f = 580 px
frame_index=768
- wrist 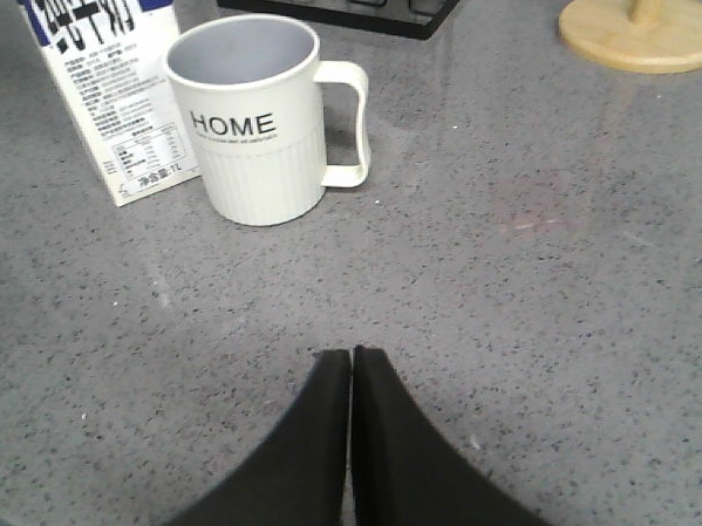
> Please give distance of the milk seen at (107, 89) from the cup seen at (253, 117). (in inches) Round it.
4 in
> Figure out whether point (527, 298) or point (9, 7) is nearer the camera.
Point (527, 298)
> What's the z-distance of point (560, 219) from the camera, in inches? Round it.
14 in
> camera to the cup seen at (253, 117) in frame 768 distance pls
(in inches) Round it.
12 in
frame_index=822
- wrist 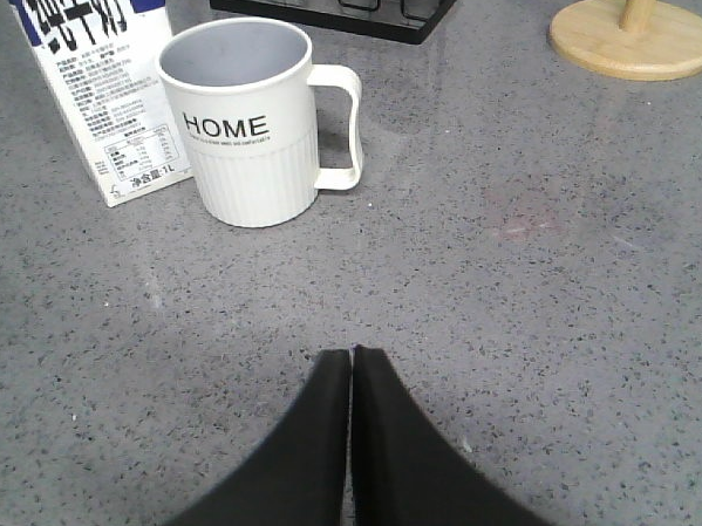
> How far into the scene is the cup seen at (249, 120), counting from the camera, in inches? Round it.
12 in
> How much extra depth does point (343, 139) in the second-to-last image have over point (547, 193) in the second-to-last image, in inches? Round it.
2 in
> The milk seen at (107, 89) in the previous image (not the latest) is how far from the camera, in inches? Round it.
13 in
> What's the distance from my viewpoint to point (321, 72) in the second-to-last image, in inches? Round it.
12 in
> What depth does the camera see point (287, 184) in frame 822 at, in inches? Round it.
13 in
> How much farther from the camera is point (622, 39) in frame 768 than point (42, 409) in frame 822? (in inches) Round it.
8 in
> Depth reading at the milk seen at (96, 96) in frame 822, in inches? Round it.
13 in
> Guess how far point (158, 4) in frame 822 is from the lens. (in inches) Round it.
13 in
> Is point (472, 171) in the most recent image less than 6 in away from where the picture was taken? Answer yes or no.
No
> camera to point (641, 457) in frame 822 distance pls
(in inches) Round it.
10 in
